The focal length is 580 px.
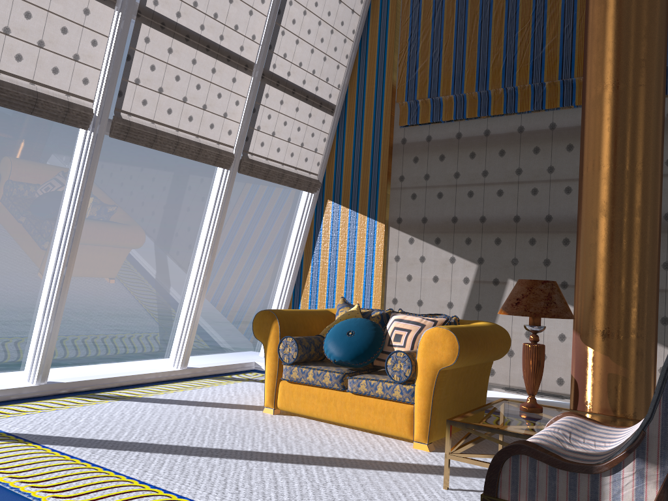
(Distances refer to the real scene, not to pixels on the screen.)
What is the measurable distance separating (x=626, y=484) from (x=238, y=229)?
29.7 metres

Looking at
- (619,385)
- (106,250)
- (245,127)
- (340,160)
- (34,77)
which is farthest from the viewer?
(106,250)

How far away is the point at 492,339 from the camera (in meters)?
4.18

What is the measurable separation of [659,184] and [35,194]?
2572 cm

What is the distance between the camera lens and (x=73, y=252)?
4698 mm

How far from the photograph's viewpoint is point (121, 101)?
15.5 ft

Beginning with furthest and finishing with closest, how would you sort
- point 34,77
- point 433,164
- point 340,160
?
point 340,160 → point 433,164 → point 34,77

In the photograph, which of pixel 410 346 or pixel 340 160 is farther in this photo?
pixel 340 160

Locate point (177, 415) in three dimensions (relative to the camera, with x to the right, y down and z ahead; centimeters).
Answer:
(-127, 119, 435)

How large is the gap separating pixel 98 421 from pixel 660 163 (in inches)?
161

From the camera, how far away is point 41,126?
2468 centimetres

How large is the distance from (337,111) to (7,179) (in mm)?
21682

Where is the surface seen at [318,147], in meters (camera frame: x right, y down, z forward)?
(-0.34, -1.30, 6.87)

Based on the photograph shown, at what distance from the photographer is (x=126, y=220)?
27.2m

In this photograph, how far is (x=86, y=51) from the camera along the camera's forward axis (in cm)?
438

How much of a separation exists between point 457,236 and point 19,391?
14.0ft

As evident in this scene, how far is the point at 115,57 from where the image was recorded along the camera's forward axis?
14.9ft

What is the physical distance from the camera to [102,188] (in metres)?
26.4

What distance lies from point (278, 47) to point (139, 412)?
12.4ft

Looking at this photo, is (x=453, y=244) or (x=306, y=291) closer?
(x=453, y=244)

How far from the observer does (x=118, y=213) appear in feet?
88.3

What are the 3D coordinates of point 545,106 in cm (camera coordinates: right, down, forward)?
(193, -146, 561)

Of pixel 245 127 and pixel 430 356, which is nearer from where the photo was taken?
pixel 430 356
